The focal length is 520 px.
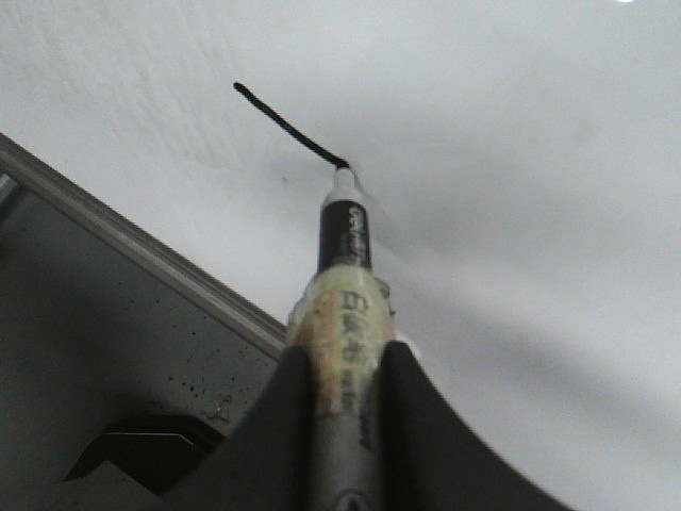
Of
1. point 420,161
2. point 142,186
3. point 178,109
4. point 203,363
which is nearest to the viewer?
point 420,161

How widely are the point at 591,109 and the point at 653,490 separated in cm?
13.4

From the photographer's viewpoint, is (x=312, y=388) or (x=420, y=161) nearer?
(x=312, y=388)

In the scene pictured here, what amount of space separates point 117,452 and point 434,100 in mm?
944

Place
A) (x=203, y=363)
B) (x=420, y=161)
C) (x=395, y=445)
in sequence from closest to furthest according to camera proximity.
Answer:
(x=395, y=445), (x=420, y=161), (x=203, y=363)

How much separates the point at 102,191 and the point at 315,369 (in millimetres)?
173

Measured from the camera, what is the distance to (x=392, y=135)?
6.23 inches

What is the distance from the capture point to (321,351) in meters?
0.108

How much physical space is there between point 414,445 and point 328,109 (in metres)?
0.114

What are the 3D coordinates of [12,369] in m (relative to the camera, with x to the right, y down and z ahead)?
(-0.693, 0.261, 1.094)

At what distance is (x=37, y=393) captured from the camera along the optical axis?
1.076 meters

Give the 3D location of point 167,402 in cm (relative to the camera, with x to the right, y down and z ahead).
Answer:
(-35.6, 31.8, 105.3)

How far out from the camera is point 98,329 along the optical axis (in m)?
1.105

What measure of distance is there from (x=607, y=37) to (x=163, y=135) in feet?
0.503

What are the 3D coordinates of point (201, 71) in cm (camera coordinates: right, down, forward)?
(-4.9, -5.9, 17.9)

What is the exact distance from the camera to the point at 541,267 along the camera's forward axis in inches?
6.19

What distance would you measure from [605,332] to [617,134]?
0.061m

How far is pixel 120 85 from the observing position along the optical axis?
0.651ft

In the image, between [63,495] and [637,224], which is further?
[63,495]

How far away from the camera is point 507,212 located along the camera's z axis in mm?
154

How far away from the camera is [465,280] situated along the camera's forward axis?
0.564ft

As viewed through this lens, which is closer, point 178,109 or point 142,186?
point 178,109

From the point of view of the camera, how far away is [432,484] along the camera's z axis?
6.8 cm
